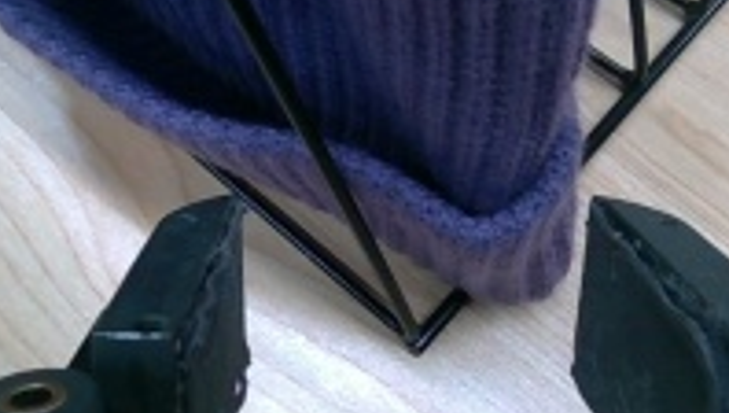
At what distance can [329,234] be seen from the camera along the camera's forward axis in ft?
0.664

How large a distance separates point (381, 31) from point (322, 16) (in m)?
0.014

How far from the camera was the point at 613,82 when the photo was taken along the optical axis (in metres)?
0.220

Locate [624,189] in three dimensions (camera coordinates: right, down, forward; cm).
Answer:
(6.7, -0.4, 20.9)

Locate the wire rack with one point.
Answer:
(414, 318)

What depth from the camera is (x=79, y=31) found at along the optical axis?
176 mm

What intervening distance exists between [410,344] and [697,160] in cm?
9.2

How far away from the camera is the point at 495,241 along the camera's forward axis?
14.4cm

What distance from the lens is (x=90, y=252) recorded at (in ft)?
0.658

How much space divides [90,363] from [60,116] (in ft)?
0.521

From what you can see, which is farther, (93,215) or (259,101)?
(93,215)

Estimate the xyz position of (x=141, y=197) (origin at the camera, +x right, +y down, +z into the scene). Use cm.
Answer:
(-5.8, -0.2, 20.6)

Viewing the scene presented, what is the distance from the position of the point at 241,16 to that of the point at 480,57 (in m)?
0.036

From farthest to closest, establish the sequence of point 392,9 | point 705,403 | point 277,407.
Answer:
point 277,407 > point 392,9 > point 705,403

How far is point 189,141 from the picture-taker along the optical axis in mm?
164

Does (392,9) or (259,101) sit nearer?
(392,9)

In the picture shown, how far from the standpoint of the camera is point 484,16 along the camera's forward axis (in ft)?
0.367

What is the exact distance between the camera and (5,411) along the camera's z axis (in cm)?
6.7
